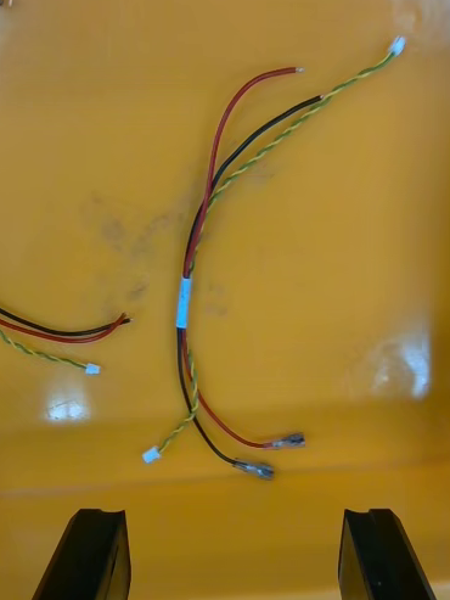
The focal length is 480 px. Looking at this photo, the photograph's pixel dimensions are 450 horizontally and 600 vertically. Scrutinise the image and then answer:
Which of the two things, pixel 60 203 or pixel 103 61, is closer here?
pixel 103 61

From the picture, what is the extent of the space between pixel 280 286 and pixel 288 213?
3.4 centimetres

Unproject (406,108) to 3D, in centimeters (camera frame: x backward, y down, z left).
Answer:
(-18.7, -7.6, -7.2)

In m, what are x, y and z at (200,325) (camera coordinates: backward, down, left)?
(-0.223, 0.012, 0.011)

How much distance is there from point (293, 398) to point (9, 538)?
6.09 inches

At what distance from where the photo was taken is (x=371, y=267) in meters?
0.214

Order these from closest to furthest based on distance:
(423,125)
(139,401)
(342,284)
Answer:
(423,125) < (342,284) < (139,401)

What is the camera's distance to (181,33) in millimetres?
173

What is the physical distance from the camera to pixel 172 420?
0.244 metres

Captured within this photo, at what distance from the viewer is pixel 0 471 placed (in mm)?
255

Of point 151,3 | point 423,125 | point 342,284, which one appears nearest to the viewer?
point 151,3

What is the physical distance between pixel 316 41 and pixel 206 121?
0.050 m

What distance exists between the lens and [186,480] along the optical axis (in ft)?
0.851

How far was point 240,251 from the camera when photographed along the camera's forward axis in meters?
0.209

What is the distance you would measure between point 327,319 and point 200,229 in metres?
0.074

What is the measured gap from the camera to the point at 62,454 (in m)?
0.251

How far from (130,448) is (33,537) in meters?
0.061

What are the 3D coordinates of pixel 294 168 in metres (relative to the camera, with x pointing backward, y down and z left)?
(-0.195, -0.054, -0.029)

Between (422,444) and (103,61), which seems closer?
(103,61)

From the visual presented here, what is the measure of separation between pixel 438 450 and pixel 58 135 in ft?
0.796

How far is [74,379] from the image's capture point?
232 millimetres

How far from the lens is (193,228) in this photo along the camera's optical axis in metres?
0.202

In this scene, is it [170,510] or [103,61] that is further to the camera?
[170,510]
